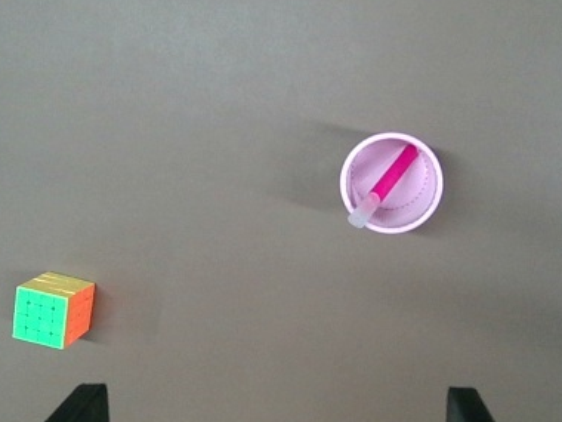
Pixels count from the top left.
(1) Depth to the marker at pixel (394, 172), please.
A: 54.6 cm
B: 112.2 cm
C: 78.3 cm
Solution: A
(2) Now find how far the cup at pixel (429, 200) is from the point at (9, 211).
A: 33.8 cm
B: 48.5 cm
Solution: B
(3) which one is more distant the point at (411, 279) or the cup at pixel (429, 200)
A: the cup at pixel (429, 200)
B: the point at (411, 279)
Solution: B
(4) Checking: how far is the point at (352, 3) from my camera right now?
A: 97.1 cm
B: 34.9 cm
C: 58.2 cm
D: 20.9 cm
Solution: C
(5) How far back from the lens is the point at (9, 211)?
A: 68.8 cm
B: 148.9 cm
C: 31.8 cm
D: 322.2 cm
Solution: A
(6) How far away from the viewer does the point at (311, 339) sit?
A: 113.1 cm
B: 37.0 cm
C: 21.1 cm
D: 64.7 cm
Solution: D
